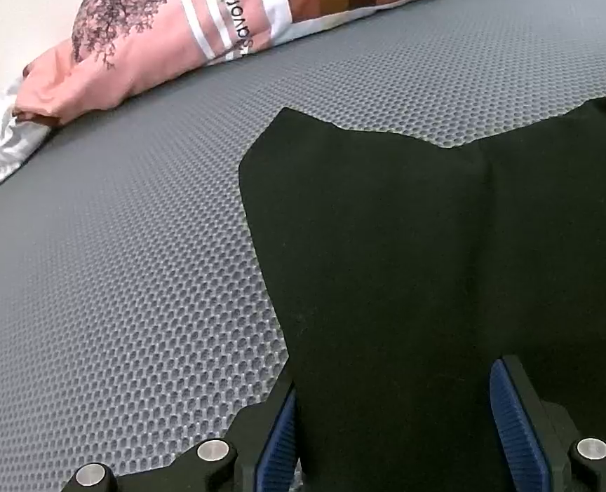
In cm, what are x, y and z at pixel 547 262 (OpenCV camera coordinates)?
(9.6, 0.6, 15.3)

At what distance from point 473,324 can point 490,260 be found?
1.25 inches

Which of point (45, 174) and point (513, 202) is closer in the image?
point (513, 202)

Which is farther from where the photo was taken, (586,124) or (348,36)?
(348,36)

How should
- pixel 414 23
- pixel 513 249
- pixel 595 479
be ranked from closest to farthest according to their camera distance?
pixel 595 479
pixel 513 249
pixel 414 23

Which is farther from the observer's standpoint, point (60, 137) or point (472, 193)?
point (60, 137)

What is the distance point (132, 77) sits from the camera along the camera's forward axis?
426mm

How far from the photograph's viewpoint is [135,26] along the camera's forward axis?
16.41 inches

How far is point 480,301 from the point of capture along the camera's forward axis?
14.7cm

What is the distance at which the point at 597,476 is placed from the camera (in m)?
0.062

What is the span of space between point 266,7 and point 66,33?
13.71 inches

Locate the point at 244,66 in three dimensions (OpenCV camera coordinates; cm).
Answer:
(-6.4, -17.4, 40.3)

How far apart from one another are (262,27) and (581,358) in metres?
0.412

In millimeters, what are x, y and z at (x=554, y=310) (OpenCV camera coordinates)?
(91, 24, 138)

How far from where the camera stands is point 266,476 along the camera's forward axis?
8.1 cm

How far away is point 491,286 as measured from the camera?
15.1cm

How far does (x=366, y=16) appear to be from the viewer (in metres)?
0.418

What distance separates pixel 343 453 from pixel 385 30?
0.374 m

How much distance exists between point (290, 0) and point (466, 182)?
1.019 feet

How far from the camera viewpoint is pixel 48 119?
0.452 meters

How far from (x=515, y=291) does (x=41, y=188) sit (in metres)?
0.423

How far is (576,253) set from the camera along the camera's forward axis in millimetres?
152

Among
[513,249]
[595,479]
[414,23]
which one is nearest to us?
[595,479]
